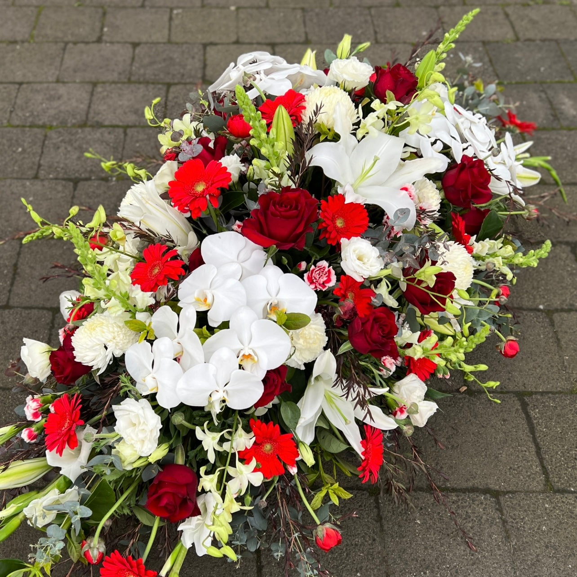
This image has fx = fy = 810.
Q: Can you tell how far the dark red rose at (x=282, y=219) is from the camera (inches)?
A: The dark red rose at (x=282, y=219) sits about 41.7 inches away.
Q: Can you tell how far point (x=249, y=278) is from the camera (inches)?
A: Point (x=249, y=278) sits about 43.0 inches away.
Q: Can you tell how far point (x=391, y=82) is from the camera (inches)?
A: Point (x=391, y=82) sits about 49.1 inches away.
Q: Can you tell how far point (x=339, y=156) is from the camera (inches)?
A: Point (x=339, y=156) sits about 45.5 inches away.
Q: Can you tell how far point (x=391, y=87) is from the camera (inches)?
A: Point (x=391, y=87) sits about 49.0 inches away.
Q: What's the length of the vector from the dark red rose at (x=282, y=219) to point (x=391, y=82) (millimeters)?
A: Straight line: 338 millimeters.
